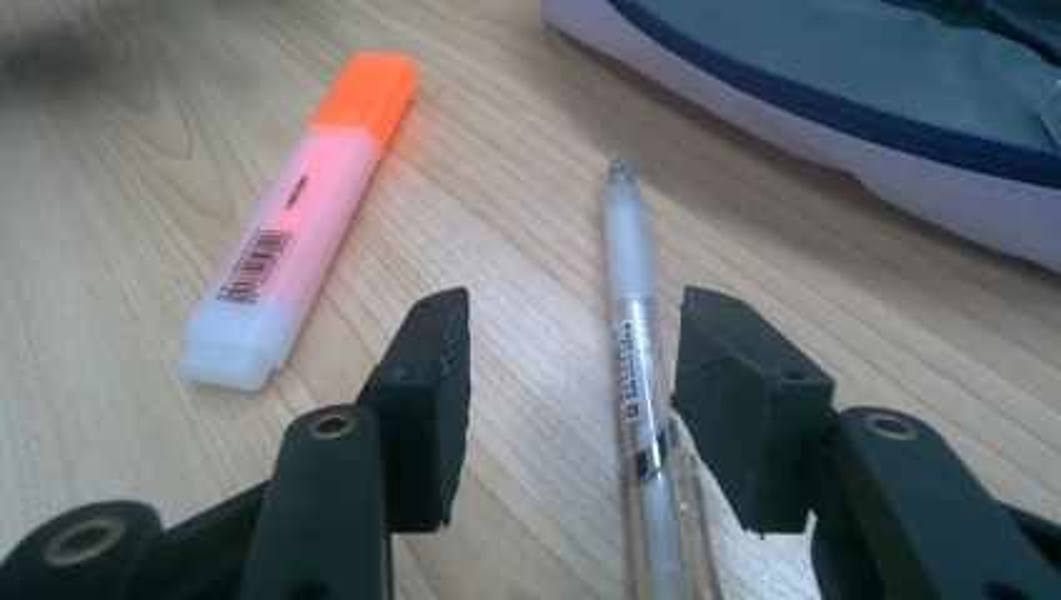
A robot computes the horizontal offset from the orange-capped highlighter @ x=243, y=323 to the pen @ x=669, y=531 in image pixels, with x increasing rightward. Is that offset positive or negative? positive
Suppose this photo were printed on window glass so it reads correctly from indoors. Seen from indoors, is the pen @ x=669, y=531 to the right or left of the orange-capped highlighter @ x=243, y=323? right
